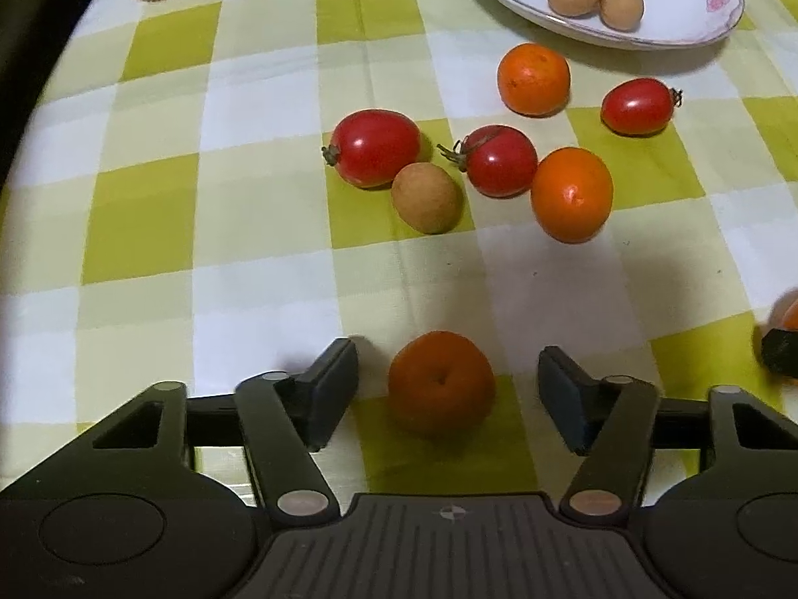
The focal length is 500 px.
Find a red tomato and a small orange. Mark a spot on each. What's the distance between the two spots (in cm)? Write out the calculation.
Red tomato: pixel (374, 142), depth ≈ 17.5 cm
Small orange: pixel (572, 181), depth ≈ 17.3 cm
Gap across the image ≈ 7.3 cm
Depth gap = 17.5 − 17.3 = 0.2 cm
Distance = √(gap across the image² + depth gap²) = √(7.3² + 0.2²) = 7.3 cm
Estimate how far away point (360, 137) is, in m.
0.17
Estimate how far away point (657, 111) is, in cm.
20.4
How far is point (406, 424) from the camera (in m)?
0.15
